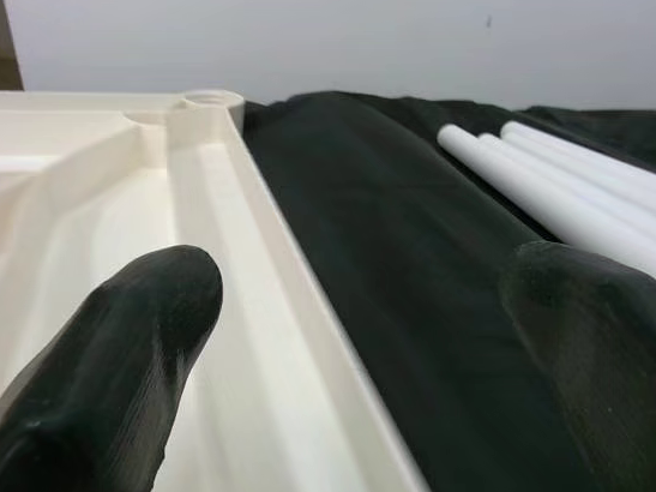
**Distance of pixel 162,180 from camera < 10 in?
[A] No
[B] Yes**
[A] No

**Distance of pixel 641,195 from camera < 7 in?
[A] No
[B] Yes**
[A] No

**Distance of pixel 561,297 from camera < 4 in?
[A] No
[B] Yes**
[B] Yes

